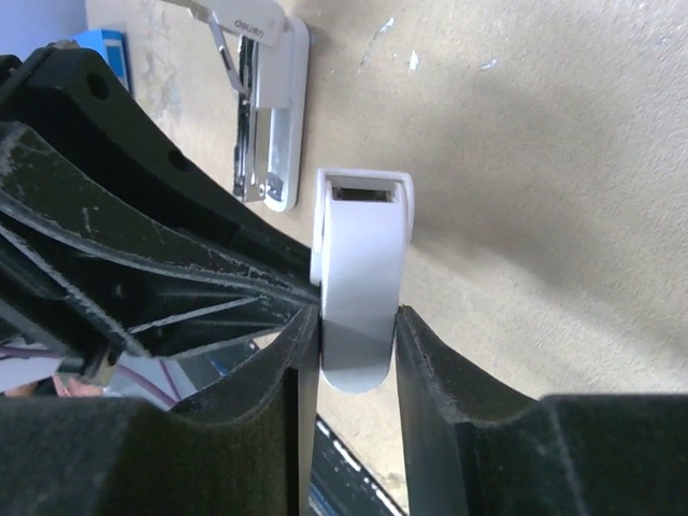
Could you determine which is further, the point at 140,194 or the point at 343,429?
the point at 343,429

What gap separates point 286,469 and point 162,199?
0.365ft

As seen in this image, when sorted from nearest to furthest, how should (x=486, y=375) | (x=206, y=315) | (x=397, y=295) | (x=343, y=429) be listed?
(x=486, y=375) → (x=397, y=295) → (x=206, y=315) → (x=343, y=429)

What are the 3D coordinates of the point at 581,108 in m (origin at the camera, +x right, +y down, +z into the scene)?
(0.076, -0.048, 0.145)

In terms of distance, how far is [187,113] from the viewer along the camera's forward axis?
37.3cm

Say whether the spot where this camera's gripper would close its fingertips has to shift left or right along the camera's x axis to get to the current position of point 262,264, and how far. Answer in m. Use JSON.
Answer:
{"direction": "left", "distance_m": 0.033}

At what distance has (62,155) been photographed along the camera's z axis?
142 mm

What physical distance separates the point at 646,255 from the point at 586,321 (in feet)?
0.10

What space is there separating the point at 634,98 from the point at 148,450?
153 millimetres

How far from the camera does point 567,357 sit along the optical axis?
0.17 meters

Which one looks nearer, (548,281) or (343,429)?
(548,281)

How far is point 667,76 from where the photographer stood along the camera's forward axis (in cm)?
12.6

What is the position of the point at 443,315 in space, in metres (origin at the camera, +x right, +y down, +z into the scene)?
(0.045, 0.026, 0.210)

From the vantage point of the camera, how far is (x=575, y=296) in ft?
0.52

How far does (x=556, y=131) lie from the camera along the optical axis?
0.15 m

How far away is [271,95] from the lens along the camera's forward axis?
0.24 m

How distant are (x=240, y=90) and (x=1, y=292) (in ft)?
0.48

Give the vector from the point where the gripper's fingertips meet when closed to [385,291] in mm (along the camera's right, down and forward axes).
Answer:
(7, -8, -18)

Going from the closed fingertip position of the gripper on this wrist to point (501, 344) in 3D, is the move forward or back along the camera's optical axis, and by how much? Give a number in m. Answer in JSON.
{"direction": "forward", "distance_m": 0.039}

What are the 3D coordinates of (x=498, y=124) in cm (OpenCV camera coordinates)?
(5.7, -4.9, 16.9)

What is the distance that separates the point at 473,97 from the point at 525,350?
0.10m

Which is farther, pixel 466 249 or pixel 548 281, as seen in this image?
pixel 466 249

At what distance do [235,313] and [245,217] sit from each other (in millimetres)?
39

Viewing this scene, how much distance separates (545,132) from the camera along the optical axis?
156mm

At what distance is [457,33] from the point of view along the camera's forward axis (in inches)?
6.85

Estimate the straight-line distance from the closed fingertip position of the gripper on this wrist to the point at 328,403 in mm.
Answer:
176

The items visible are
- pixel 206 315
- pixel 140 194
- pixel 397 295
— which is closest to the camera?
pixel 397 295
